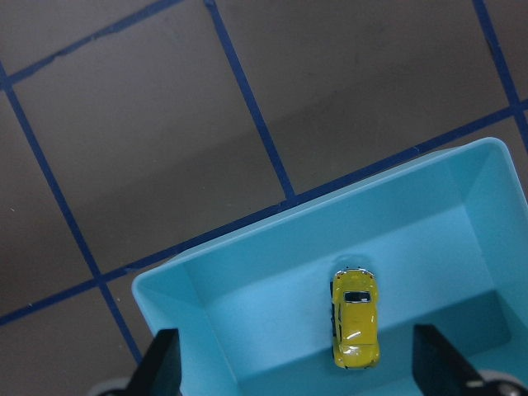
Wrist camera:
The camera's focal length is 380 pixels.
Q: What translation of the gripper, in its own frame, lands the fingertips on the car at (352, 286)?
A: 2.9in to the right, then 2.0in down, then 8.5in forward.
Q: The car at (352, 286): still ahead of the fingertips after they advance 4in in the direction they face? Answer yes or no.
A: Yes.
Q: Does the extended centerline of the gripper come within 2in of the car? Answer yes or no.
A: No.
